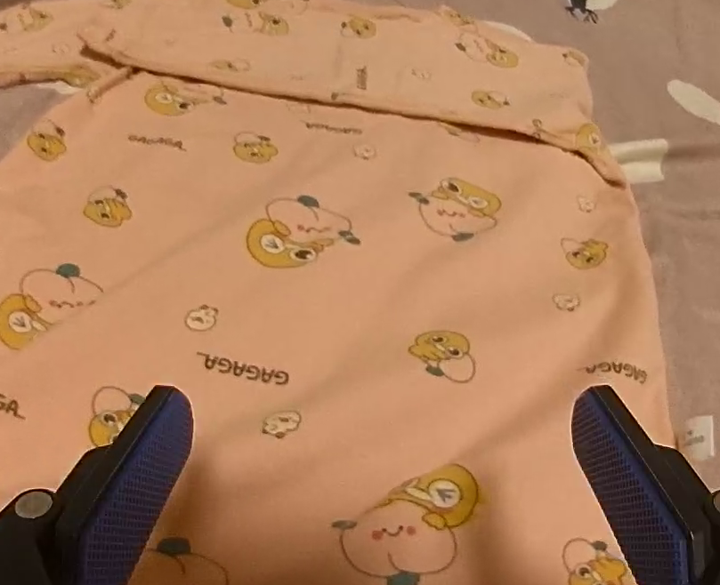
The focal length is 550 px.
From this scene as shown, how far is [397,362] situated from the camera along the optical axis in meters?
0.192

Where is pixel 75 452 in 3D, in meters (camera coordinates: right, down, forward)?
(-0.094, 0.055, 0.159)

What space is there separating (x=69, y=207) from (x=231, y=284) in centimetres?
9.1

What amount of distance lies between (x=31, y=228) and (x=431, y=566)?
0.208 meters

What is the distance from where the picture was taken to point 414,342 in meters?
0.199

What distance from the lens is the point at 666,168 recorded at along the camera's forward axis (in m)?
0.316

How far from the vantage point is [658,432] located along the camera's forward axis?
18.6 centimetres

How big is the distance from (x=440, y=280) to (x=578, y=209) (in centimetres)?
10.5

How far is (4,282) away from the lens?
191 mm

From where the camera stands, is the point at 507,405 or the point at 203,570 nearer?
the point at 203,570

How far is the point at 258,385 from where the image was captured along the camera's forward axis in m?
0.184

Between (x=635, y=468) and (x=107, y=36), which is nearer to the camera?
(x=635, y=468)

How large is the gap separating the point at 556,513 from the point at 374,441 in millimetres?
67

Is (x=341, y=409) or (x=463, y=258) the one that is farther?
(x=463, y=258)

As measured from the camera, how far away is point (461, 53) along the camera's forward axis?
361 mm

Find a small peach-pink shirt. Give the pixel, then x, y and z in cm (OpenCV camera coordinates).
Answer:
(299, 276), at (-2.4, -0.6, 21.3)

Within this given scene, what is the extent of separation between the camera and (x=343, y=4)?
39.6 centimetres

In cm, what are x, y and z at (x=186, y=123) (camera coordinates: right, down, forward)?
(-9.3, -8.9, 27.2)
